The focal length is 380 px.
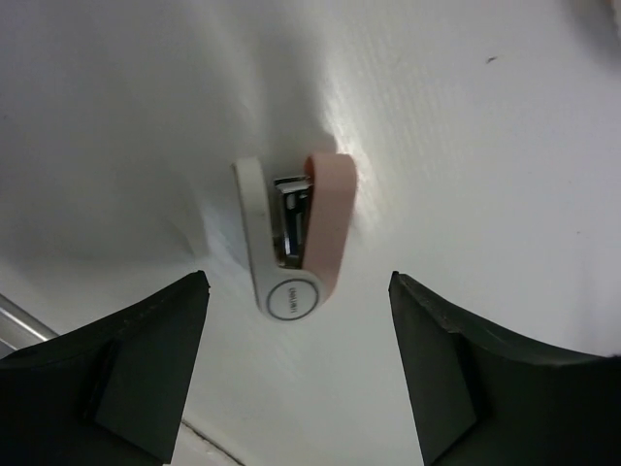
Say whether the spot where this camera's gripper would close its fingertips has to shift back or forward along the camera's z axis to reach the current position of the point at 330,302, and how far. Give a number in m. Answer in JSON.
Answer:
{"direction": "forward", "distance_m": 0.039}

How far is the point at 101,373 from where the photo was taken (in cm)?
7.6

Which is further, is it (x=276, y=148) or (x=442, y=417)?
(x=276, y=148)

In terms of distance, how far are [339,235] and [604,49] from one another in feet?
0.432

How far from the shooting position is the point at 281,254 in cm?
14.5

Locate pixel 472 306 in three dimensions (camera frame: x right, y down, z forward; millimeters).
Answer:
(90, 41, 216)

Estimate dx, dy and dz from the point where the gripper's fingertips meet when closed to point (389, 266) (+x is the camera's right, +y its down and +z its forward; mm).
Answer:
(43, -3, 36)

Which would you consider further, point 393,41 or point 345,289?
point 345,289

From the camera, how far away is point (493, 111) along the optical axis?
155mm

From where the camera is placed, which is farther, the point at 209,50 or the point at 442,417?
the point at 209,50

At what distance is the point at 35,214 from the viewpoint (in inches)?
5.25

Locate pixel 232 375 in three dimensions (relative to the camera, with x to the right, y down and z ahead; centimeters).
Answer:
(-4.3, 7.4, 19.8)

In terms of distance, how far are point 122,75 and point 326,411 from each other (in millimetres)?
207

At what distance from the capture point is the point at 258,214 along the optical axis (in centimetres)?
12.8

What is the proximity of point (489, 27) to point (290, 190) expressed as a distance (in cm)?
9.4

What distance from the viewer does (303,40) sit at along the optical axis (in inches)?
4.91

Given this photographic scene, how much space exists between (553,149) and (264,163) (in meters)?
0.132

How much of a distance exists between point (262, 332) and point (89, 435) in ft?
0.384

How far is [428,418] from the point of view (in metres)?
0.103

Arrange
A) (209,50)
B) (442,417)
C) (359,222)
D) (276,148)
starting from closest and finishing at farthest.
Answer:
(442,417)
(209,50)
(276,148)
(359,222)

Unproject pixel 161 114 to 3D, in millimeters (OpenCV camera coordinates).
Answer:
(-51, -40, 126)

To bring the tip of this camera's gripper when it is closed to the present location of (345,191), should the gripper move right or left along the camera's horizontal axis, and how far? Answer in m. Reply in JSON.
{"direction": "right", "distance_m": 0.018}

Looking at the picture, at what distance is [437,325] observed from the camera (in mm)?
93

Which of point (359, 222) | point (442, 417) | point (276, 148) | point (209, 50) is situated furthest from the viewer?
point (359, 222)

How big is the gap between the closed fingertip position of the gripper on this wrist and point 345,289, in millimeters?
44

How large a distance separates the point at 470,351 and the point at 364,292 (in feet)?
0.375

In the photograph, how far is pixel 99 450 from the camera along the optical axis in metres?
0.077
